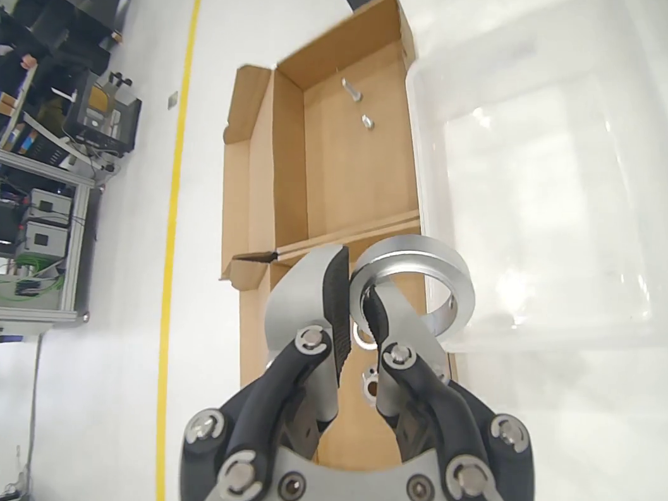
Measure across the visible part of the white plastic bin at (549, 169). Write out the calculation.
Real size ≈ 31.9 cm
Edge pixels: (514, 21), (586, 347)
Size in pixels = √((586 − 514)² + (347 − 21)²) = 334 px
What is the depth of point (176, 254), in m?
1.887
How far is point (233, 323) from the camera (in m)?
1.560
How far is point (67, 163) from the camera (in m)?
2.524
